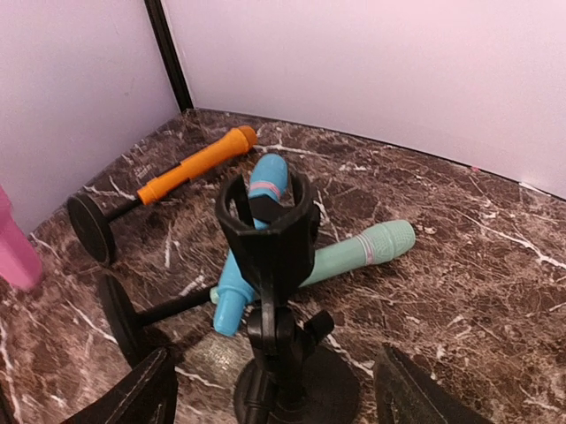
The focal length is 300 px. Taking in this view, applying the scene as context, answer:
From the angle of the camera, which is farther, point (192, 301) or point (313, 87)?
point (313, 87)

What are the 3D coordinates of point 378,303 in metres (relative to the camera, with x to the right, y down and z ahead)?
(0.111, 0.097, 0.304)

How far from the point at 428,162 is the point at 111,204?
56.7cm

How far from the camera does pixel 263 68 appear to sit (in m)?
0.590

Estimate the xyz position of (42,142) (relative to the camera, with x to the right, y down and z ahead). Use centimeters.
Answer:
(-49.8, -15.1, 50.8)

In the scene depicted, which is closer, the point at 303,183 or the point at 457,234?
the point at 303,183

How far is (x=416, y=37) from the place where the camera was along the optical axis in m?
0.380

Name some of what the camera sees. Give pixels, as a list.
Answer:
- empty clip (265, 222)

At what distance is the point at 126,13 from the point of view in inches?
22.02

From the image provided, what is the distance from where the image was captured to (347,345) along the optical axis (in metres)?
0.277

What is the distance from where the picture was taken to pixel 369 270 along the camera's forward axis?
0.336 meters

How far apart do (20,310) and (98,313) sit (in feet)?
0.603

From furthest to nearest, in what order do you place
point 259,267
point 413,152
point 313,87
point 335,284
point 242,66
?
point 242,66 > point 313,87 > point 413,152 > point 335,284 > point 259,267

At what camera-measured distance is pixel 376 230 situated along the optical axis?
0.322 meters

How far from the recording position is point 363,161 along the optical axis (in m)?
0.481

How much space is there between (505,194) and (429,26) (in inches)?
11.08

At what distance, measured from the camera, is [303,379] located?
0.817 feet

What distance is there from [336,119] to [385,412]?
562 millimetres
